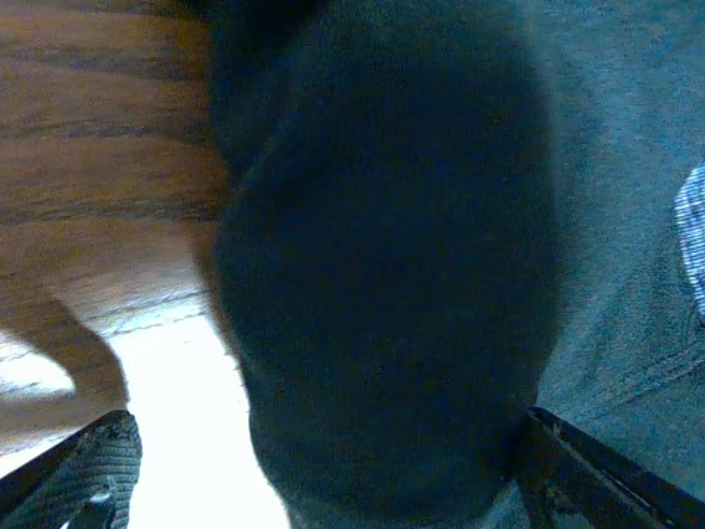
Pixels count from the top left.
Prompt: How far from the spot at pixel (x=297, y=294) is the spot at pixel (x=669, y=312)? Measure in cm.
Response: 11.9

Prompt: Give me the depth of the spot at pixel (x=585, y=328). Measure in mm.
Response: 130

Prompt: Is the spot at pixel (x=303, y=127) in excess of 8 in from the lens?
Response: no

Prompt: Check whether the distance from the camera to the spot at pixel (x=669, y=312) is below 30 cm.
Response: yes

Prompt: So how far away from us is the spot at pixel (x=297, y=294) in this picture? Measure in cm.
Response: 9.2

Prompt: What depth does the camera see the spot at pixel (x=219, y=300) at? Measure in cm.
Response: 10.2

